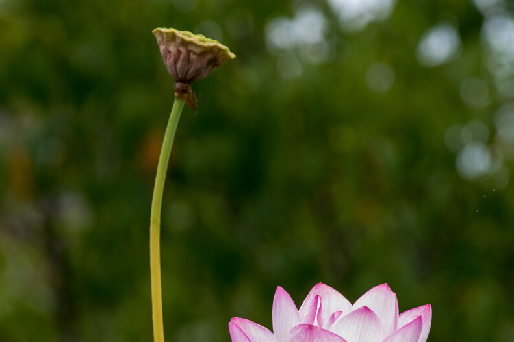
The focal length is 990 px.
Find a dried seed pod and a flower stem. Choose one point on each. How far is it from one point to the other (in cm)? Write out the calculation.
Dried seed pod: at (189, 58), depth ~ 91.1 cm
Flower stem: at (157, 265), depth ~ 91.6 cm
Difference in the image plane ~ 19.2 cm
Depth difference = 91.6 - 91.1 = 0.5 cm
Straight-line distance = sqrt(difference in the image plane**2 + depth difference**2) = sqrt(19.2**2 + 0.5**2) = 19.2 cm
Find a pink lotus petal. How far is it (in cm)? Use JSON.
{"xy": [283, 328], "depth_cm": 91.0}
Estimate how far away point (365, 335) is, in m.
0.908
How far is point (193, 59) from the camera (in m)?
0.911
